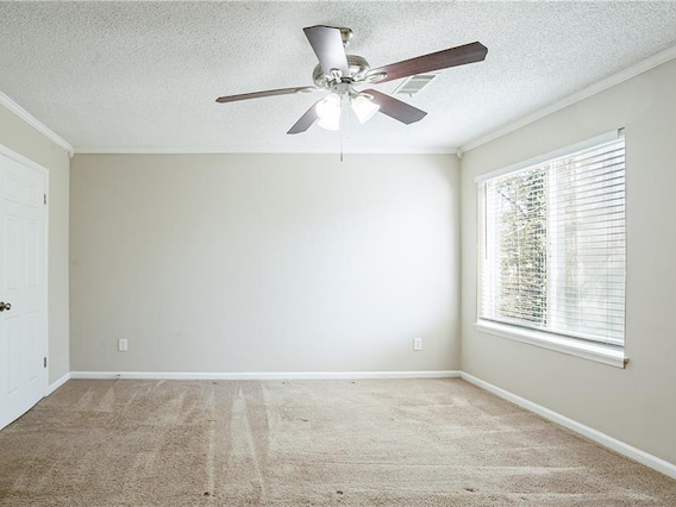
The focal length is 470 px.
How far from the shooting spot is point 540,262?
3775 millimetres

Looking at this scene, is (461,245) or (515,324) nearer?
(515,324)

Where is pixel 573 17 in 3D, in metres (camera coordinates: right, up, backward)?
(1.12, 1.13, -2.25)

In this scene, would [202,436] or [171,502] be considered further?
[202,436]

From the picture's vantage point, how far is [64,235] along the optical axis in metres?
4.62

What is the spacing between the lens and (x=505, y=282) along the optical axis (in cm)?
427

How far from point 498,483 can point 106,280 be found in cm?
399

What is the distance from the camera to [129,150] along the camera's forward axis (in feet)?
15.7

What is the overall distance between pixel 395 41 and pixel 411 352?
10.6 ft

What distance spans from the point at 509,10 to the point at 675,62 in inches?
45.6

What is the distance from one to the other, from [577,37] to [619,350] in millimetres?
1915

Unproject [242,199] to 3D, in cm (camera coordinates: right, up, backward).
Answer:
(-98, 55, -484)

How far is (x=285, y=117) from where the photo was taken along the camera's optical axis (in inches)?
149

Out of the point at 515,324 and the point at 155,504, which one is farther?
the point at 515,324

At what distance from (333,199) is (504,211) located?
167 cm

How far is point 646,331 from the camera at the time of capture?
2777mm

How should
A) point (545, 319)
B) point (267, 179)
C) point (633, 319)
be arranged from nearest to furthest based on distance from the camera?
point (633, 319)
point (545, 319)
point (267, 179)

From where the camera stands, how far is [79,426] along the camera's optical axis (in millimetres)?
3413

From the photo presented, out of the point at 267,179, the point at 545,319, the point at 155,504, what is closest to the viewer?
the point at 155,504

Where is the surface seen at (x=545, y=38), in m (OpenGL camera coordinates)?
(1.09, 1.12, -2.46)

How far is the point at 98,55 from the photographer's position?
265cm

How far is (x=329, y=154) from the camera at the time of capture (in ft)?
16.0

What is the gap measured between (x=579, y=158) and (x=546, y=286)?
999mm
